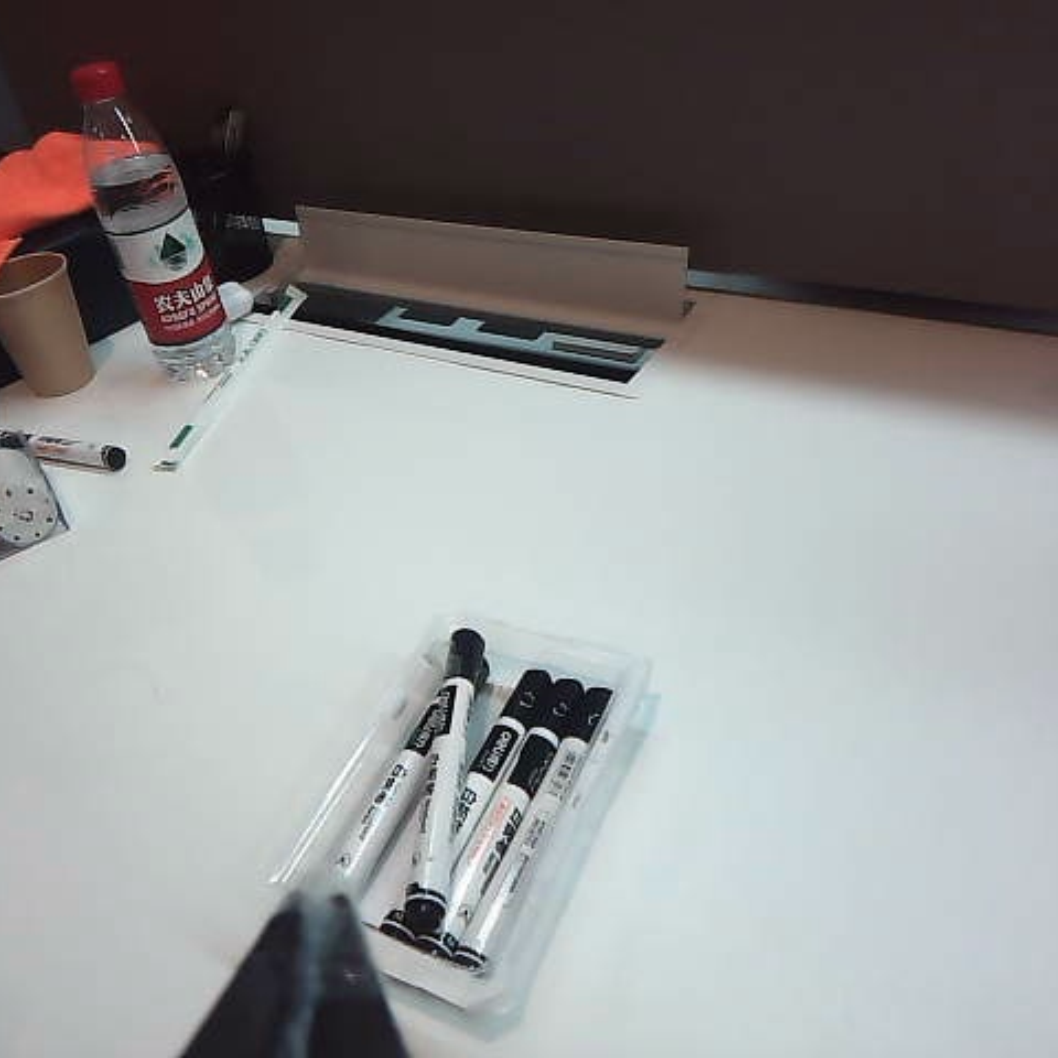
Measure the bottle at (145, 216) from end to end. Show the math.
True size: about 22.4 cm
Endpoints: (92, 64), (201, 374)
Apparent size = sqrt((201 - 92)^2 + (374 - 64)^2) = 329 px
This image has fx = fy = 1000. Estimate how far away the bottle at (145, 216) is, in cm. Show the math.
Depth = focal length * true size / apparent size = 1000 * 22.4 / 329 = 68.1 cm
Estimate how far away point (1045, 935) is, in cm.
35.6
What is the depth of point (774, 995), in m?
0.35
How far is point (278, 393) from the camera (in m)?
0.75
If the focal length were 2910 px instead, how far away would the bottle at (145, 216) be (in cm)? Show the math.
Depth = focal length * true size / apparent size = 2910 * 22.4 / 329 = 198.1 cm
